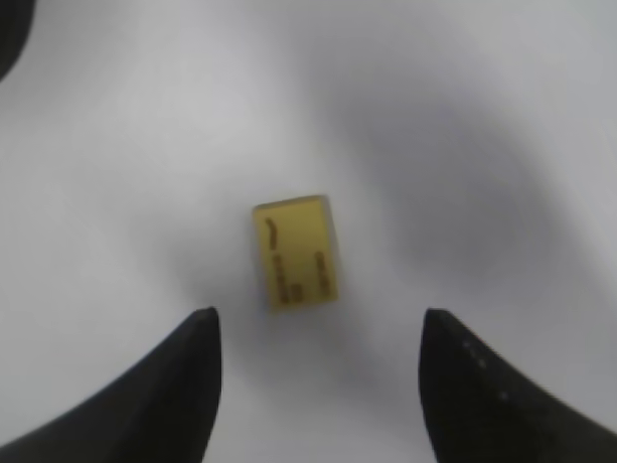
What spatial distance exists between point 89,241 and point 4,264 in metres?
0.028

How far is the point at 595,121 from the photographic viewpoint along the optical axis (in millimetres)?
159

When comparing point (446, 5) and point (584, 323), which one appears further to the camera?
point (584, 323)

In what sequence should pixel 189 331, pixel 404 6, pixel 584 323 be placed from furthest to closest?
pixel 584 323 > pixel 404 6 > pixel 189 331

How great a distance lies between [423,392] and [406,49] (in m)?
0.100

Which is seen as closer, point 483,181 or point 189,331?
point 189,331

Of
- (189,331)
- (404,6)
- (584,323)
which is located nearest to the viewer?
(189,331)

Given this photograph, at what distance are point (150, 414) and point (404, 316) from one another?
4.35 inches

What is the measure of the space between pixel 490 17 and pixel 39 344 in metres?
0.180

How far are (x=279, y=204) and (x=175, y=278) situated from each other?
43 millimetres

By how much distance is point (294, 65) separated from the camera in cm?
15.2

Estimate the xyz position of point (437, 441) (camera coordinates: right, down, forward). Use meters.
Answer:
(0.028, 0.045, 0.109)

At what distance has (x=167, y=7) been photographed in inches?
5.79

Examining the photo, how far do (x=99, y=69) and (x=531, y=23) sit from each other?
13.3 centimetres

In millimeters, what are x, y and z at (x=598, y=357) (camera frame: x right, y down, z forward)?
(102, 44, 177)

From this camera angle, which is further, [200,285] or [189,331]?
[200,285]

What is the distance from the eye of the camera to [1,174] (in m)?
0.156

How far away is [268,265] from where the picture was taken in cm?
15.5

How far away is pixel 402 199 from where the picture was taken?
6.39 inches

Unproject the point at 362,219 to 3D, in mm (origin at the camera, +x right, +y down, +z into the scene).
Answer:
(18, -4, 163)

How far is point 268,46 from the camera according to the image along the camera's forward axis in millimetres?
151

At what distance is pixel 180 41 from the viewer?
149mm

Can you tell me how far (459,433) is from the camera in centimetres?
9.5
